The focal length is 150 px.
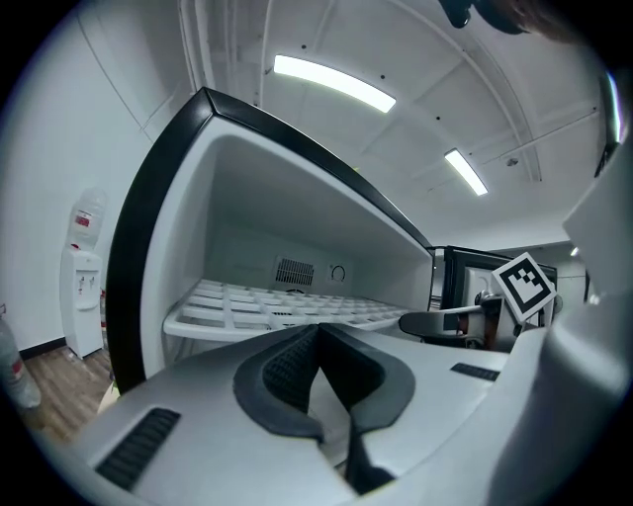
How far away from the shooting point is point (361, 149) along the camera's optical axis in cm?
267.5

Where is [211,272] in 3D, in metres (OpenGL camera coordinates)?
(-0.185, -0.035, -0.229)

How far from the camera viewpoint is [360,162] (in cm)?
304.4

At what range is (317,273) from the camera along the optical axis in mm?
348

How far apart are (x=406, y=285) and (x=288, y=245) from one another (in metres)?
0.266

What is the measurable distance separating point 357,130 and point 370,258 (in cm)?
300.9

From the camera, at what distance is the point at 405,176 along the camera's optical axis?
305.0cm

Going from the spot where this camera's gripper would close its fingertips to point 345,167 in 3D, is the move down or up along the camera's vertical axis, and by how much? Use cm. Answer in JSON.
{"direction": "up", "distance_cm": 12.5}

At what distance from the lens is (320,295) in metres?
0.351

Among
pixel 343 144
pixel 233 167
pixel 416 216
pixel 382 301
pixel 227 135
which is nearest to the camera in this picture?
pixel 227 135

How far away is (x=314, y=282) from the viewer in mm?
342

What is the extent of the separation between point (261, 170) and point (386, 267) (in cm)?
32.9

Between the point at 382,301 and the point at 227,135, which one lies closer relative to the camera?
the point at 227,135

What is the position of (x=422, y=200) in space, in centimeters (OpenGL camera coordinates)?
(301.2, 149.5, -360.0)

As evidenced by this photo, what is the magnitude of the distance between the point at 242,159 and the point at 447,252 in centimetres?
35.0

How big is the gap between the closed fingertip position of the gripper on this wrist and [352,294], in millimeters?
310

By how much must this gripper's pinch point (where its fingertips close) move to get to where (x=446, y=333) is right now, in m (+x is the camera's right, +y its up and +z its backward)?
(0.127, -0.031, -0.005)

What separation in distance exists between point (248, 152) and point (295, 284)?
10.65 inches

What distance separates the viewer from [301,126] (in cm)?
236.7

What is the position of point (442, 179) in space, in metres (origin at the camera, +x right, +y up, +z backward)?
(2.931, 1.712, -2.665)

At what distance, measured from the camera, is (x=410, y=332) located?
0.148 meters

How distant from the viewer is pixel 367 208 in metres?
0.133

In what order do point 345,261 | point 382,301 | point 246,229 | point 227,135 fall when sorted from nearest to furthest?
1. point 227,135
2. point 246,229
3. point 382,301
4. point 345,261

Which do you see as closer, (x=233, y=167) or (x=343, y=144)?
(x=233, y=167)

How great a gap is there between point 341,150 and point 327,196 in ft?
11.446

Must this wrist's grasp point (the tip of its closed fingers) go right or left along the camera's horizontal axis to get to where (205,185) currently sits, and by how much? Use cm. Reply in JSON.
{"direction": "left", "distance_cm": 8.5}
